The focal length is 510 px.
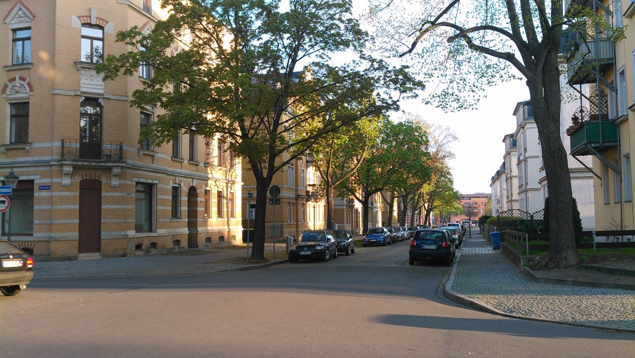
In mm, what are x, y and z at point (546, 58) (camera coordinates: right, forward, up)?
(7143, 15797, 3769)

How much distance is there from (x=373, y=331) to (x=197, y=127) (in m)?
15.2

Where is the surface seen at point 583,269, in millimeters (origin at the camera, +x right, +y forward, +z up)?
(7561, 14383, -2572)

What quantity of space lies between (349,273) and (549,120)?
796 centimetres

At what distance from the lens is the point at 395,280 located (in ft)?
49.4

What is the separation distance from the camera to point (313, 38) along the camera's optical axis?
20.8m

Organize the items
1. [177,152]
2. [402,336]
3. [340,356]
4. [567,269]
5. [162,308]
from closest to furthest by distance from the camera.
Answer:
1. [340,356]
2. [402,336]
3. [162,308]
4. [567,269]
5. [177,152]

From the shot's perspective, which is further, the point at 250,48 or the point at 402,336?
the point at 250,48

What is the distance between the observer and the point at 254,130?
2228 centimetres

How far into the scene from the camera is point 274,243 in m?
23.0

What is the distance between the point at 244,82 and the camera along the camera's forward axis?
59.9ft

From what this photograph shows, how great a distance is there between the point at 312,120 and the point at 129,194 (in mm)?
9401

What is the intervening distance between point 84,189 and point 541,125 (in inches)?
752

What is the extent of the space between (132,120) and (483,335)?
21.2 m

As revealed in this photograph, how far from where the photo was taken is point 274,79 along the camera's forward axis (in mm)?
21141

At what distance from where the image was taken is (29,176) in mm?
22516

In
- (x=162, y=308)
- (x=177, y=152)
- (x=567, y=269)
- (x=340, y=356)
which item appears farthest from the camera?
(x=177, y=152)

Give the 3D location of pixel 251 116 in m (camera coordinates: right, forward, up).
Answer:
(-2.76, 21.09, 2.59)

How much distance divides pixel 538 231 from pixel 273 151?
14921mm

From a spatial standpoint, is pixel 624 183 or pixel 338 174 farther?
pixel 338 174

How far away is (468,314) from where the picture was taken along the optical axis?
9.45 m

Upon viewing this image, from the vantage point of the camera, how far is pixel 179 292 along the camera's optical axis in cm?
1226
